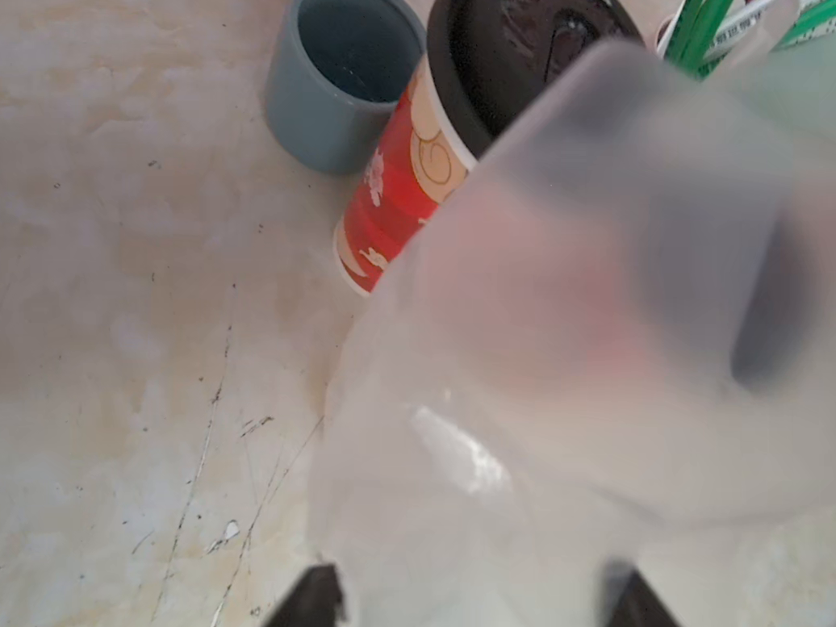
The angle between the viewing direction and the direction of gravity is 28°.
